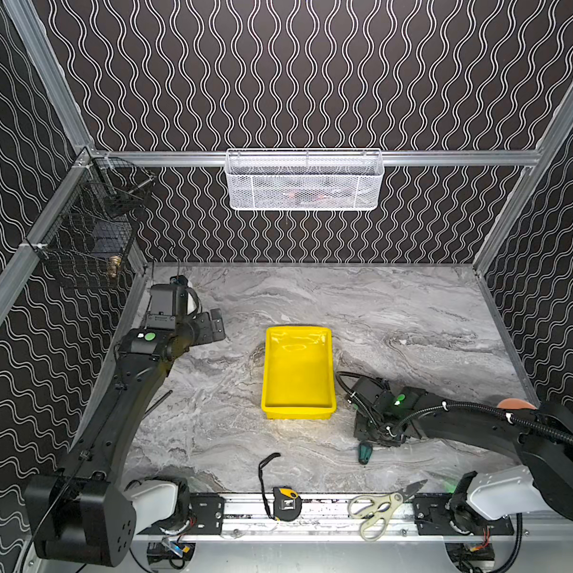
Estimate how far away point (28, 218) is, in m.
0.739
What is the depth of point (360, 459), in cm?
81.7
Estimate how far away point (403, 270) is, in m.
1.220
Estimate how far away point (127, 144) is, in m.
0.942
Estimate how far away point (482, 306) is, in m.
1.126
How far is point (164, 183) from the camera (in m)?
1.035
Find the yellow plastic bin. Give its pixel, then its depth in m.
(299, 378), 0.971 m
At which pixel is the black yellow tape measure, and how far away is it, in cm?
(287, 502), 74.7 cm
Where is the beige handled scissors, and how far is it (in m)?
(374, 511), 0.759 m
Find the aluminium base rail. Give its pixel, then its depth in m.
(383, 515), 0.755 m
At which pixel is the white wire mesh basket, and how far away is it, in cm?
(319, 176), 61.2 cm
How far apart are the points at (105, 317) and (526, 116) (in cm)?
125.5
